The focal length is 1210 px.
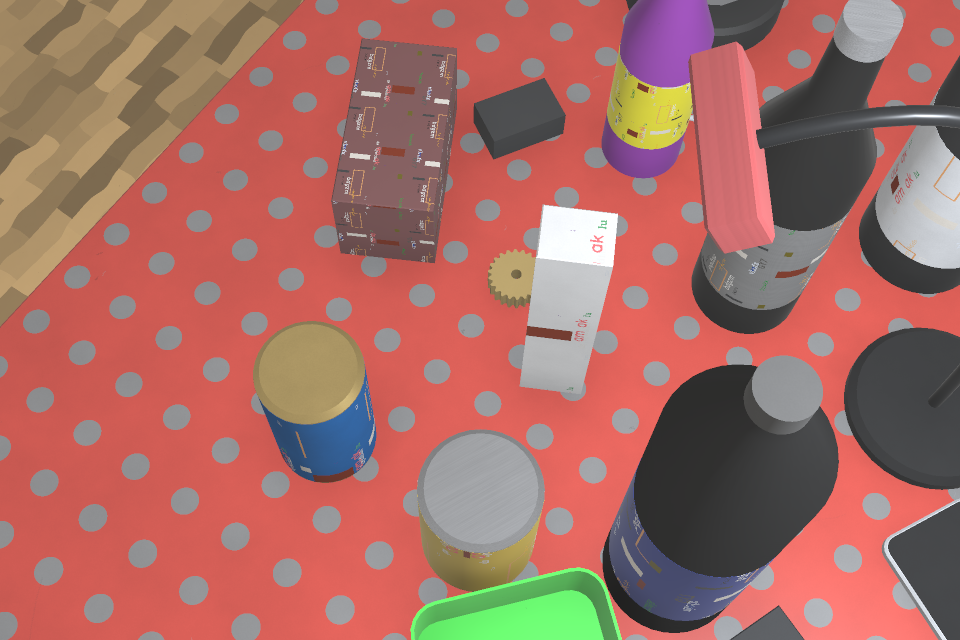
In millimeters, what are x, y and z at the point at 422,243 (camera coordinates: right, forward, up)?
(-41, 856, 54)

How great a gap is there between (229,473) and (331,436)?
119 millimetres

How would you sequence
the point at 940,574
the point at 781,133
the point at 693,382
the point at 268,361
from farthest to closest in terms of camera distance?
1. the point at 940,574
2. the point at 268,361
3. the point at 693,382
4. the point at 781,133

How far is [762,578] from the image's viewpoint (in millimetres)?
789

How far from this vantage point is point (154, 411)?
2.725ft

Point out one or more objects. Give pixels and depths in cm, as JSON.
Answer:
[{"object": "gear", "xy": [506, 276], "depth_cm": 86.3}, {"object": "can", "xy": [479, 508], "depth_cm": 69.3}]

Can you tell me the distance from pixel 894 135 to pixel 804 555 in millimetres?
345

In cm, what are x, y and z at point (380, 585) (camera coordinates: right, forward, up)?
(-6.4, 78.3, -17.1)

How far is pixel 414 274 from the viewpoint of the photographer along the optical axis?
878 millimetres

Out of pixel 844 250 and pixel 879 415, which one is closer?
pixel 879 415

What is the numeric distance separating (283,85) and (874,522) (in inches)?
21.31

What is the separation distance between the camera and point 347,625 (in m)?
0.772

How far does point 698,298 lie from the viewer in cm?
86.6

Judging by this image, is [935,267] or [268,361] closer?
[268,361]

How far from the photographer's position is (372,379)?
0.843 metres

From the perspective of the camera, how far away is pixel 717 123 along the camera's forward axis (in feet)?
1.735

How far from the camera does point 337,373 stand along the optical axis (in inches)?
28.08

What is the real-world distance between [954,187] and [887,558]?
0.243 metres
